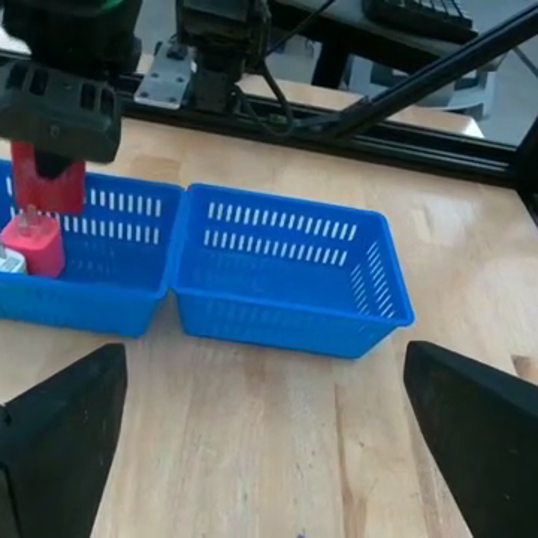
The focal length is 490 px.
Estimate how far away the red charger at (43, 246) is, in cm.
32.0
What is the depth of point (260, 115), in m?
0.55
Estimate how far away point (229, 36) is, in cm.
46.8
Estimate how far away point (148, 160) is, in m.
0.48
